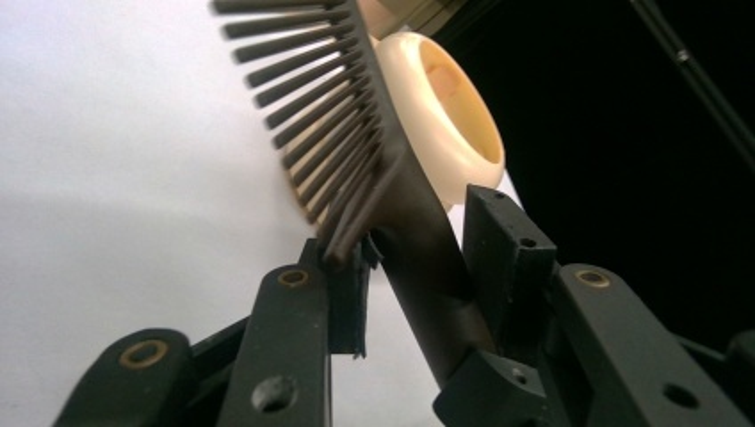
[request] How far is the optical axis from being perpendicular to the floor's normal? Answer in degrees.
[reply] About 34 degrees
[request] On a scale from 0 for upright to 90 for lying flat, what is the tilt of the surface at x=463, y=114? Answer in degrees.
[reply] About 7 degrees
